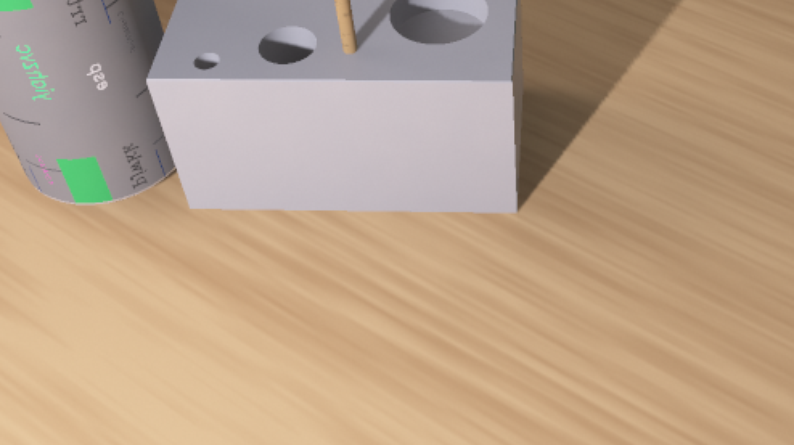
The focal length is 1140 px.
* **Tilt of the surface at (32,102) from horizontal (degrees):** 90
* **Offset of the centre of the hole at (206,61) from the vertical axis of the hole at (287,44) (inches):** 1
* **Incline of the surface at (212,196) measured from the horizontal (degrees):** 90
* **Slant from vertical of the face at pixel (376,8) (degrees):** 90
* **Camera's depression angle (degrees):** 48
